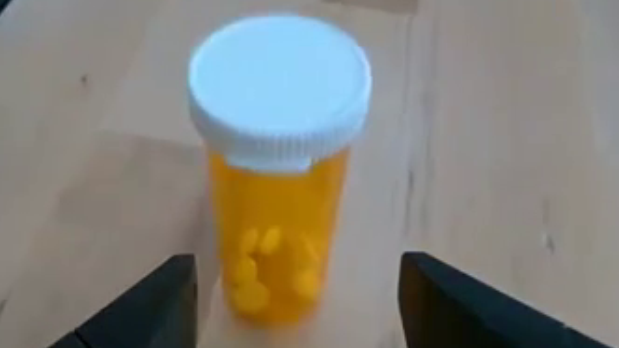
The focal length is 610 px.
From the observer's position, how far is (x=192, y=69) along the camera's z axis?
0.281 feet

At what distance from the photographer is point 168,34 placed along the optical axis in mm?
186

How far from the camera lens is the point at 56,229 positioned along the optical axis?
13.8cm

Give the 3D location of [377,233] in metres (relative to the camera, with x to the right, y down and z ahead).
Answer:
(0.016, 0.014, 0.144)

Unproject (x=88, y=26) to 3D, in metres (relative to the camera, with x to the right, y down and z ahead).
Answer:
(-0.070, -0.047, 0.186)

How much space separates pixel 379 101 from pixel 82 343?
121 millimetres

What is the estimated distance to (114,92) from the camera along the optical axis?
169 millimetres

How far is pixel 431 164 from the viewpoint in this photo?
15.9cm

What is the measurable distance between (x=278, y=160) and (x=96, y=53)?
0.119 meters

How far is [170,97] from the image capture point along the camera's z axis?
0.553ft

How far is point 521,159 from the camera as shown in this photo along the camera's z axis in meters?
0.162

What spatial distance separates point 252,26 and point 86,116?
8.9 centimetres

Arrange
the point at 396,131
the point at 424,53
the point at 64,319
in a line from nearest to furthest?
the point at 64,319 < the point at 396,131 < the point at 424,53

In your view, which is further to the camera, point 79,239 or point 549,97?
point 549,97

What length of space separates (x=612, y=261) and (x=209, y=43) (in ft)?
0.351

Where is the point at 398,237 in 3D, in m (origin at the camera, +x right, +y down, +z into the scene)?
(0.020, 0.015, 0.144)

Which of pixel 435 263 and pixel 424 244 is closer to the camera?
pixel 435 263

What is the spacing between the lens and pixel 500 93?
17.7 centimetres

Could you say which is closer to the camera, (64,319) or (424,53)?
(64,319)

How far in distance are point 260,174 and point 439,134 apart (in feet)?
0.289

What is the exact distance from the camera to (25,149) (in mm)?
153

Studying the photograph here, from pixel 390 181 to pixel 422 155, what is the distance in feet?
0.043

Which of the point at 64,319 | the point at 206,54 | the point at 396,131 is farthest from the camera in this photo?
the point at 396,131
